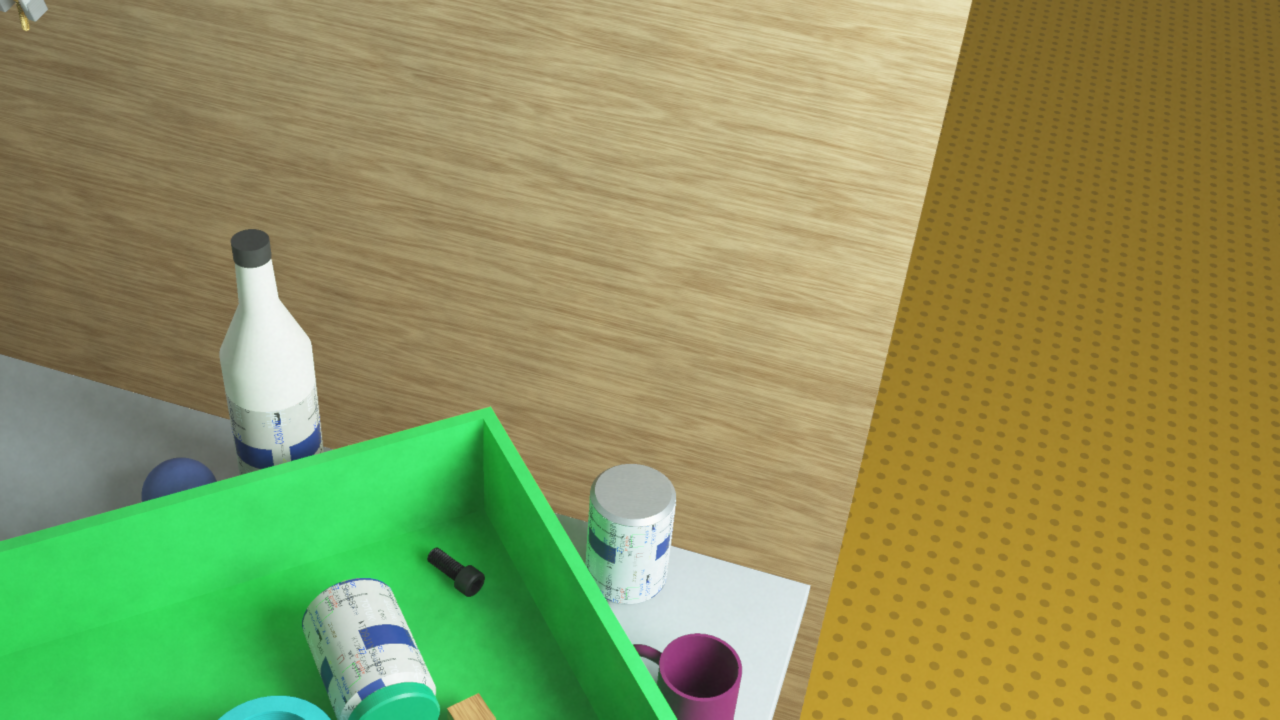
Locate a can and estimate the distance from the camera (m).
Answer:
(630,532), 1.166 m

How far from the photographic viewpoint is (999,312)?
8.997 feet

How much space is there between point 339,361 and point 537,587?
1.990 feet

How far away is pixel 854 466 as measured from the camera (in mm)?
1550

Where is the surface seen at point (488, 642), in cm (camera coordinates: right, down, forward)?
(-13.0, 24.2, 118.8)

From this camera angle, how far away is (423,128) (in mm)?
1447

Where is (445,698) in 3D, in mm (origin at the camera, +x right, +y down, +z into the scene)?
(-160, 279, 1142)

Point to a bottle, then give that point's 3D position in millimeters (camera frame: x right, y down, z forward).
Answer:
(267, 367), at (-308, 6, 1146)

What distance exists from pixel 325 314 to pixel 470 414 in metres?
0.498

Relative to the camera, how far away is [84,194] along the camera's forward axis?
1.665 m

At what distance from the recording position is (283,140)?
1.516 m

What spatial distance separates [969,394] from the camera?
254.8 centimetres

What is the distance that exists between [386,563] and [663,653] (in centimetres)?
29.2

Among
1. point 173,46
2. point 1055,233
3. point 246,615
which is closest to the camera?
point 246,615

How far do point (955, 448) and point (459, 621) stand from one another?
4.672 feet

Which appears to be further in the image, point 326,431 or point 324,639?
point 326,431

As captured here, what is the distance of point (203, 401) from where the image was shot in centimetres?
183.6

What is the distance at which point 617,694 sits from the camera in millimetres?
1076

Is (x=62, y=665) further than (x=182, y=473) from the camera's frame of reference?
No
